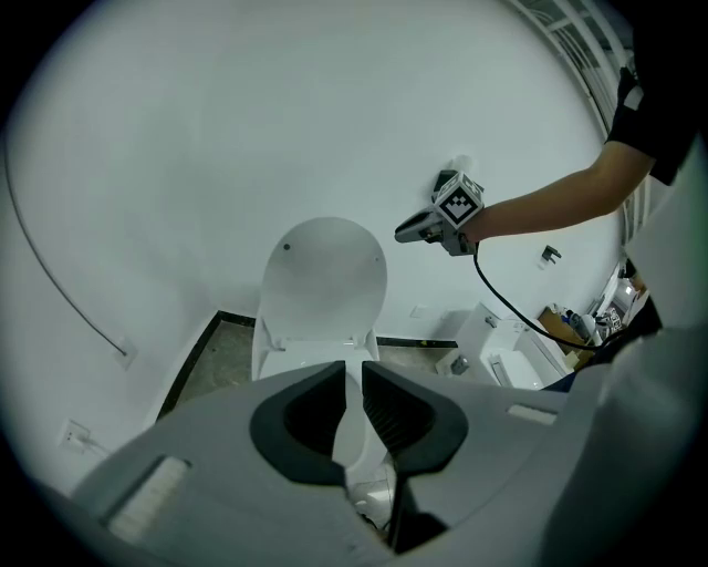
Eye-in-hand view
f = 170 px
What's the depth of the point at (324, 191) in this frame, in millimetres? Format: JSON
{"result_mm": 634}
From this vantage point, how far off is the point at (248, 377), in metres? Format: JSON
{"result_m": 0.736}
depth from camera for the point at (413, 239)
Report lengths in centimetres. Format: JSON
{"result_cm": 36.1}
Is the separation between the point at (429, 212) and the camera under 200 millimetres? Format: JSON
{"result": false}
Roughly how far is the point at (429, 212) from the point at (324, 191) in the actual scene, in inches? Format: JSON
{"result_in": 18.3}
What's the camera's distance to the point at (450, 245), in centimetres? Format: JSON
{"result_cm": 32.7}
